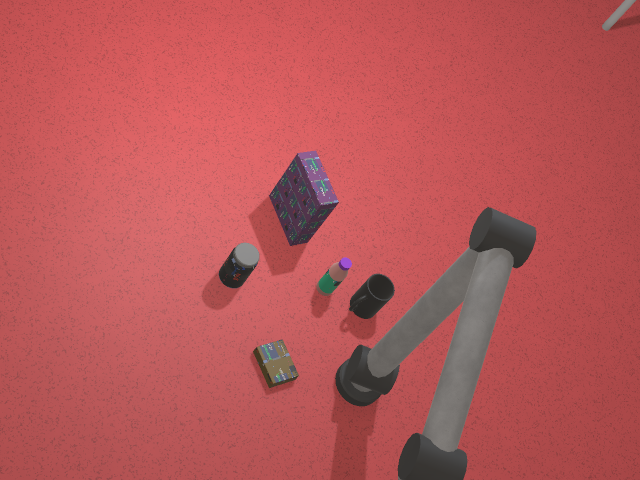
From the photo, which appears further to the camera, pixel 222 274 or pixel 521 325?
pixel 521 325

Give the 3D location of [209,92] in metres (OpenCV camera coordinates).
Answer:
(-0.299, -0.399, 2.986)

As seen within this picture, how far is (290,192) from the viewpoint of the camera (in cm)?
279.2

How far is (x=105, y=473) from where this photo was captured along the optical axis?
2.361 meters

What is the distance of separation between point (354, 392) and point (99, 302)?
64.2cm

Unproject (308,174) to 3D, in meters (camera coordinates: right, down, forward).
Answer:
(-0.028, -0.161, 2.709)

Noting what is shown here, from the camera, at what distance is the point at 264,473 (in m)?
2.503

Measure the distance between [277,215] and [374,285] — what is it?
31.2 cm

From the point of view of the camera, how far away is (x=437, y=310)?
7.730ft

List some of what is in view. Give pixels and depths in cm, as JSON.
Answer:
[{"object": "box", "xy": [303, 198], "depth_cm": 274.2}]

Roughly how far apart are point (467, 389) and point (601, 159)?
63.07 inches

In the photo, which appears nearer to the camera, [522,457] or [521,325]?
[522,457]

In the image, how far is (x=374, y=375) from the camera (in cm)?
259.8

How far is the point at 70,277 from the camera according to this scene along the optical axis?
8.381 feet

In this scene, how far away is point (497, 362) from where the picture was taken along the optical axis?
291.7cm

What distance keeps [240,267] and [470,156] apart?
37.17 inches

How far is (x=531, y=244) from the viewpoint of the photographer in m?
2.155

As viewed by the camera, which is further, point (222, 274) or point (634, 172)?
point (634, 172)
